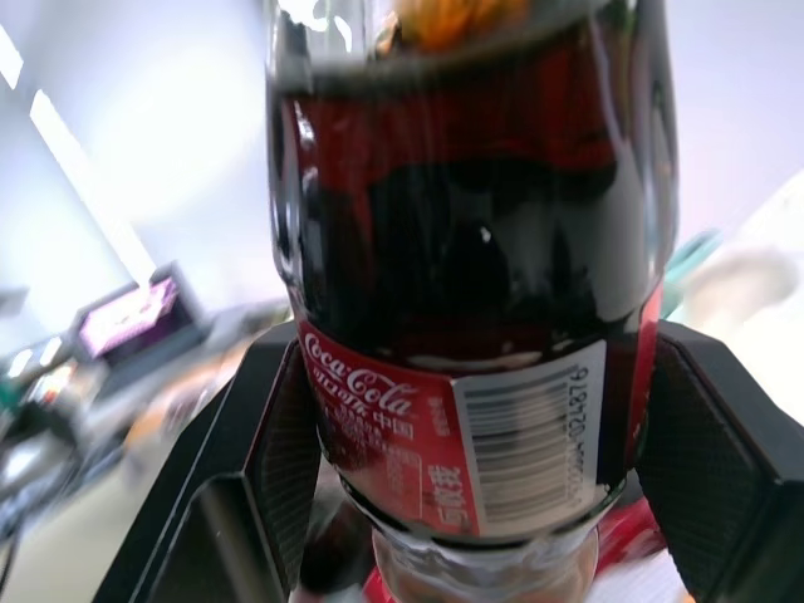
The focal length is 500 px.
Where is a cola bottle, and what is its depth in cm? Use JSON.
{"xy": [447, 407], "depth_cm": 5.6}
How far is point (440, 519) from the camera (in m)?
0.065
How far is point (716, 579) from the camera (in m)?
0.063
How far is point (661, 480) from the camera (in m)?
0.073
